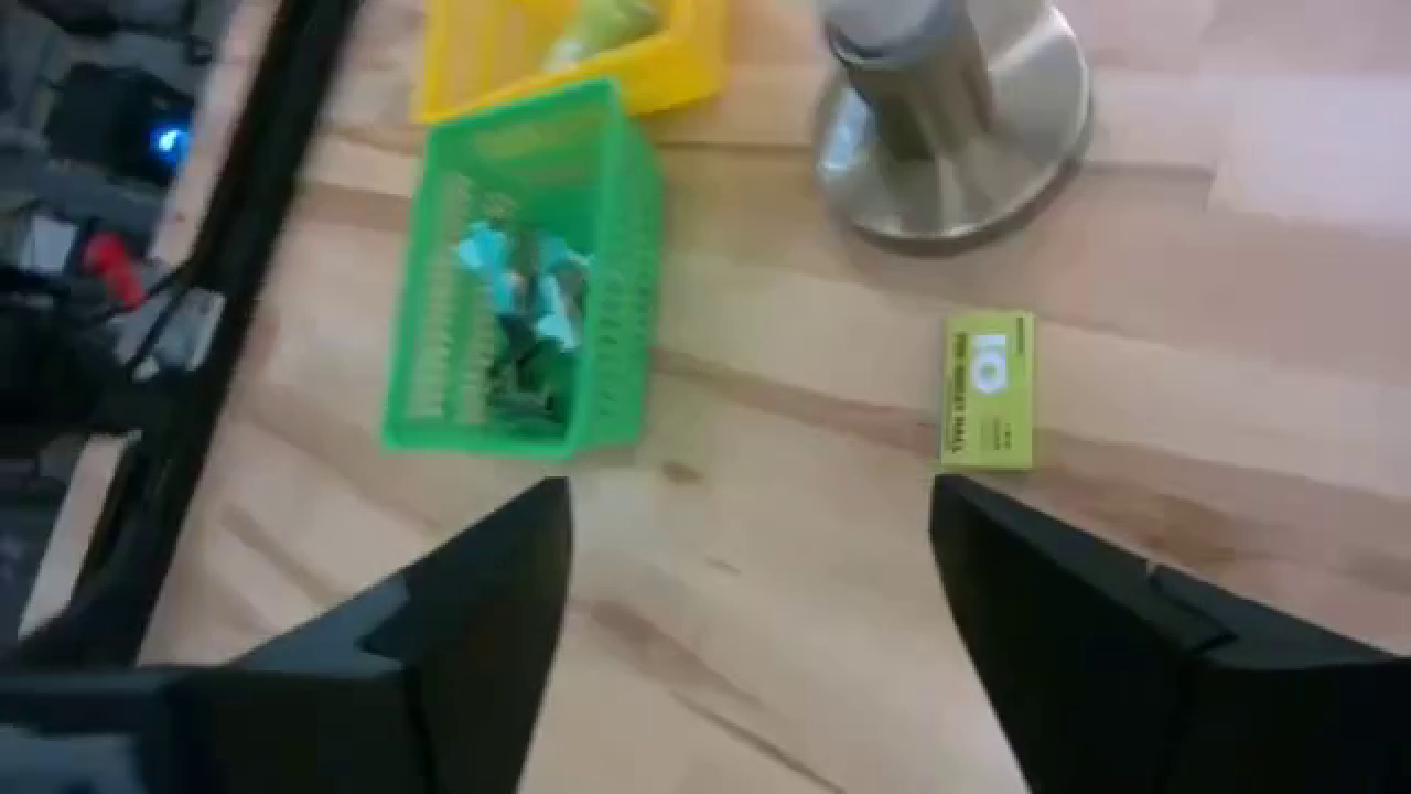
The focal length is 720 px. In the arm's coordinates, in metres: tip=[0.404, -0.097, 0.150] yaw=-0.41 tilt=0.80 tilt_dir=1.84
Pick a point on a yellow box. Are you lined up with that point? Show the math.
Yellow box: pixel (986, 391)
Where the gripper would land if lowered vertically: (989, 542)
Gap right in the image ≈ 0.007 m
Gap up in the image ≈ 0.048 m
Image right, in the arm's axes = (cos(yaw), sin(yaw)) = (cos(-0.41), sin(-0.41)) = (0.917, -0.399)
Image up, in the arm's axes = (-sin(yaw), cos(yaw)) = (0.399, 0.917)
Move = gap right × image right + gap up × image up = 0.007 × (0.917, -0.399) + 0.048 × (0.399, 0.917) = (0.026, 0.041) m
Goal = tip + move = (0.404, -0.097) + (0.026, 0.041) = (0.430, -0.056) m
Distance to move = √(0.026² + 0.041²) = 0.049 m
Lined up (within 0.02 m)? 0.049 ≥ 0.02, so no
